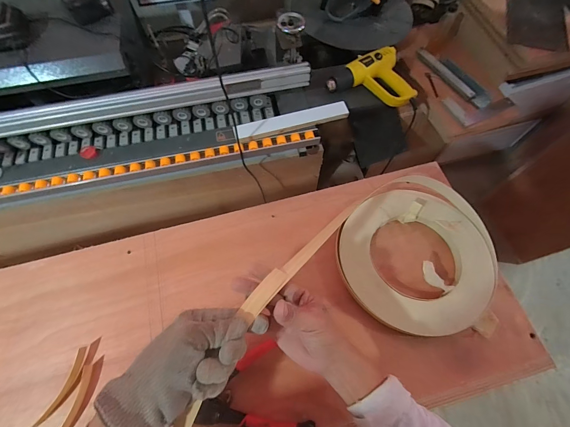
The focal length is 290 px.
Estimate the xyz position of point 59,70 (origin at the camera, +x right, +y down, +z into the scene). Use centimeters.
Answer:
(-58.3, -37.0, 74.4)

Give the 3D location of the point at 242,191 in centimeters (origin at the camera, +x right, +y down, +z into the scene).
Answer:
(-17.1, -8.8, 116.5)

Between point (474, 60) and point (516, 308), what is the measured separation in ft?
3.69

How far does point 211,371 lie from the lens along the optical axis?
286mm

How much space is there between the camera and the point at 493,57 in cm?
111.3

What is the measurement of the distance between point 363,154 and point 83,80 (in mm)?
1036

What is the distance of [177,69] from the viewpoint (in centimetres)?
85.4

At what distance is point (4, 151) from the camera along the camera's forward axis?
33.99 inches

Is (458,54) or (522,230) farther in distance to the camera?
(522,230)

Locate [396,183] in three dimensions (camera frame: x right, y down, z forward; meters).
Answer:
(0.232, -0.062, 0.597)

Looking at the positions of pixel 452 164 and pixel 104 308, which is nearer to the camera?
pixel 104 308

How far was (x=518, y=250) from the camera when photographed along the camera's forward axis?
4.819 ft

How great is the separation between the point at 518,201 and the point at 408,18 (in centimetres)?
99.1

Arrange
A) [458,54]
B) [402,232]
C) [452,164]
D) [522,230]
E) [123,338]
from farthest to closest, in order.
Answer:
[452,164] → [522,230] → [458,54] → [402,232] → [123,338]

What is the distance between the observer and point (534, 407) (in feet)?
4.03

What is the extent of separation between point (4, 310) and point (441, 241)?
794mm

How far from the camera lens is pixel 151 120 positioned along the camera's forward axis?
881mm

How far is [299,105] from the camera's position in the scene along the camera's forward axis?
0.98 m

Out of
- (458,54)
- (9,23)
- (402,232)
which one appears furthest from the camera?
(458,54)

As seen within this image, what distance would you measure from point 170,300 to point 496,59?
139.2cm

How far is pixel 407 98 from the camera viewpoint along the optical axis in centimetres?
92.8

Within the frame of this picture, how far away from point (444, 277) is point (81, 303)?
0.65 m

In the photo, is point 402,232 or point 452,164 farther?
point 452,164
